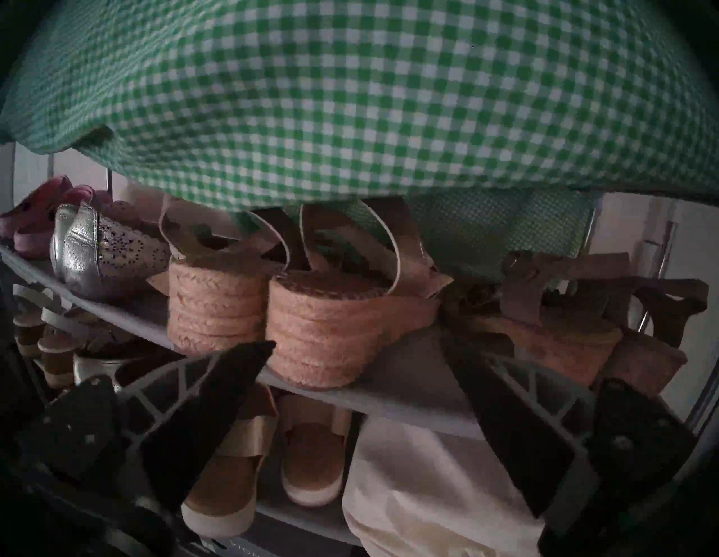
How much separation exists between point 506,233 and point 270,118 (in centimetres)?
33.7

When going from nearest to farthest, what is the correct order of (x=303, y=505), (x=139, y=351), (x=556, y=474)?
1. (x=556, y=474)
2. (x=303, y=505)
3. (x=139, y=351)

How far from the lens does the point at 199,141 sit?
0.300 feet

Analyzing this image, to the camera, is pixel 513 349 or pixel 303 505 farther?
pixel 303 505

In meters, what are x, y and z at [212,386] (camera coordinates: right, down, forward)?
(-0.043, 0.034, 0.077)

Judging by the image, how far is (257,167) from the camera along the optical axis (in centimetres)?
9.4

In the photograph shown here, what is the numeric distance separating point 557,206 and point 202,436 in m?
0.409

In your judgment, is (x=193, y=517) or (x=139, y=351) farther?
(x=139, y=351)

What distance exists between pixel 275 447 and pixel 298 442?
0.030 meters

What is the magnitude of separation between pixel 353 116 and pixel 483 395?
3.70 inches

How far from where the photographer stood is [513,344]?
0.681ft

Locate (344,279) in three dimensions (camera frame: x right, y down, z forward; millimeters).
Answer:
(-8, 5, 183)

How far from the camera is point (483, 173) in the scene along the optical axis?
8.0 cm

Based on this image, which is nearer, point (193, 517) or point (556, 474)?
point (556, 474)

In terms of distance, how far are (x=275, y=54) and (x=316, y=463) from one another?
0.309m

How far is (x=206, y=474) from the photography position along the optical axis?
7.89 inches

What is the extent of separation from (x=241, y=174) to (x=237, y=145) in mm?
11

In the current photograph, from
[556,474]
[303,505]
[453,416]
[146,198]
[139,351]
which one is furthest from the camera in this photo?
[146,198]

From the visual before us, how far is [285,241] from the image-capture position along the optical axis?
194 mm

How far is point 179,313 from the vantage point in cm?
15.1

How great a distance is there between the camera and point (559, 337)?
15.0 cm

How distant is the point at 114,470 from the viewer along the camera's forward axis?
4.1 cm

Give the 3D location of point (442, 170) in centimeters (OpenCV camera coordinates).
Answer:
(2.7, -3.1, 8.1)
